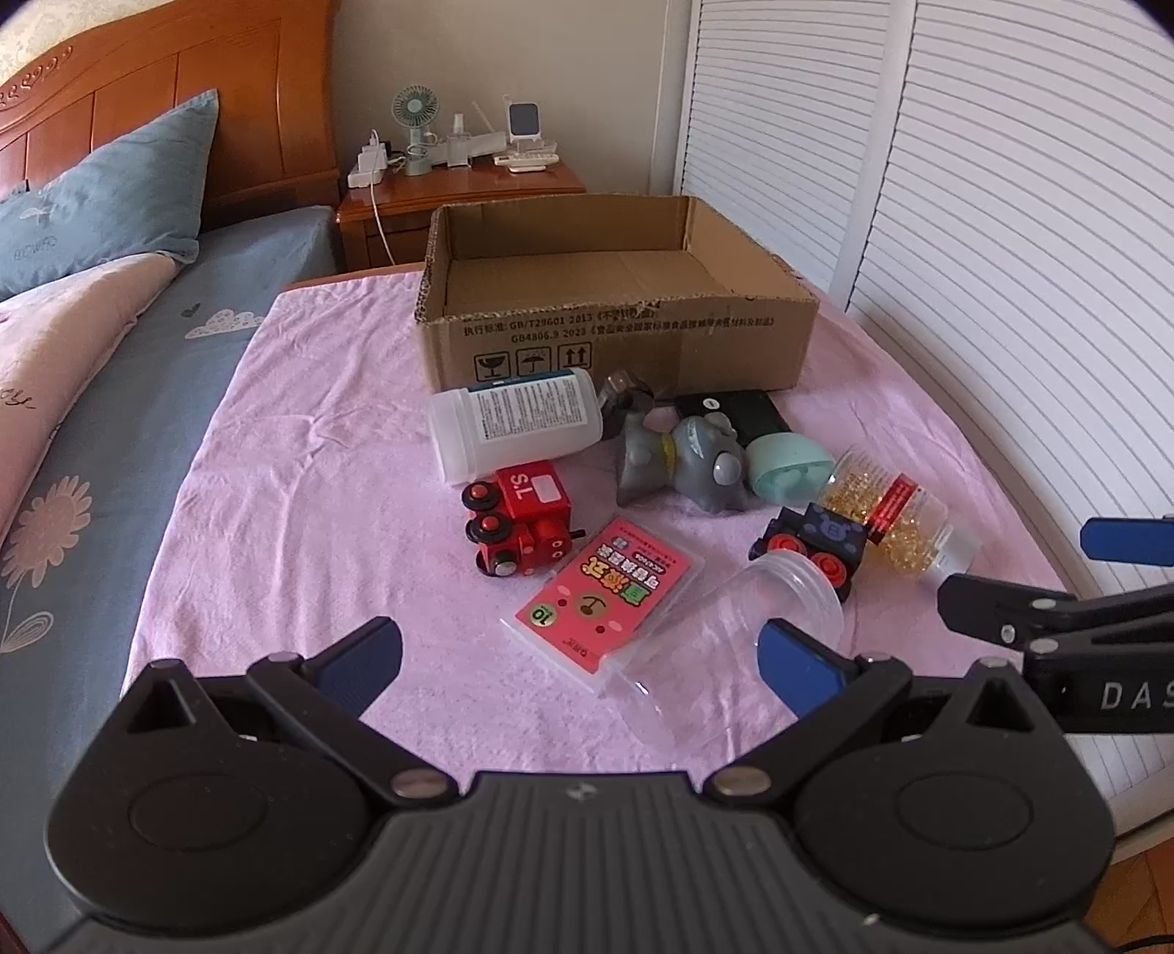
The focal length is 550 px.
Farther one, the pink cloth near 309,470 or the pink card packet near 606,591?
The pink cloth.
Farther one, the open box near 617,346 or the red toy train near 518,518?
The open box.
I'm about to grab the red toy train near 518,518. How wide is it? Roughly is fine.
5 cm.
